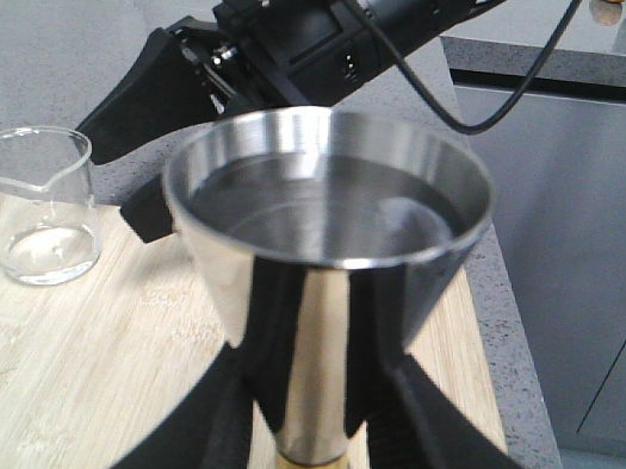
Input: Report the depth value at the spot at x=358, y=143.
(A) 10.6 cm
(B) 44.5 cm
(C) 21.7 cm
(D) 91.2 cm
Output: (A)
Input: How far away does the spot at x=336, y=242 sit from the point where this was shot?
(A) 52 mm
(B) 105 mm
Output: (B)
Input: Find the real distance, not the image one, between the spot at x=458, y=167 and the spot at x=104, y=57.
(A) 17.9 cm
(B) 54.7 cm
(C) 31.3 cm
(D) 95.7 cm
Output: (B)
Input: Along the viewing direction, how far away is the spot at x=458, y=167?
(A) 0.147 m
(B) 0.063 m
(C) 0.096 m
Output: (C)
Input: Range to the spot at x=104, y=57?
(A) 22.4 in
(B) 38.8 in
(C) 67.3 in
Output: (A)
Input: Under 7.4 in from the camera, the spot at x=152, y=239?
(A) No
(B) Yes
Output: (A)
